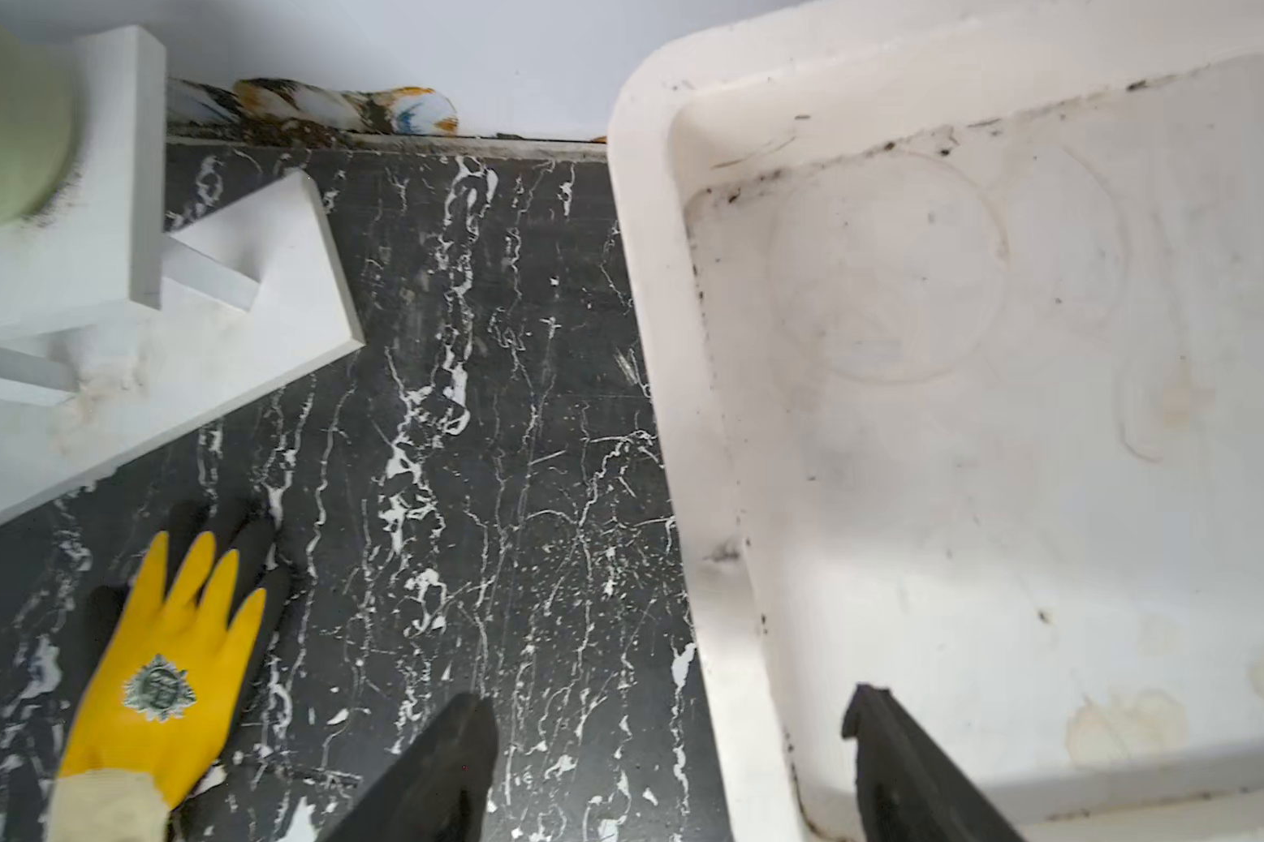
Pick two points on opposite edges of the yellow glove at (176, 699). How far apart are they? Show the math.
Real size ≈ 9.8 cm
Edges: (98, 665), (233, 724)
Size in pixels = √((233 - 98)² + (724 - 665)²) = 147 px
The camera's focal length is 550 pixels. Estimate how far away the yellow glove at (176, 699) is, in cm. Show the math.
Distance from the camera = focal length · real size / size in pixels = 550 · 9.8 / 147 = 36.7 cm
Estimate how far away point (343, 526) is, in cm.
40.6
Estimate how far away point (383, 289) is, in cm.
43.6
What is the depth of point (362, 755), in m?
0.38
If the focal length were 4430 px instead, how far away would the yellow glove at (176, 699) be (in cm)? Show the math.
Distance from the camera = focal length · real size / size in pixels = 4430 · 9.8 / 147 = 295.3 cm
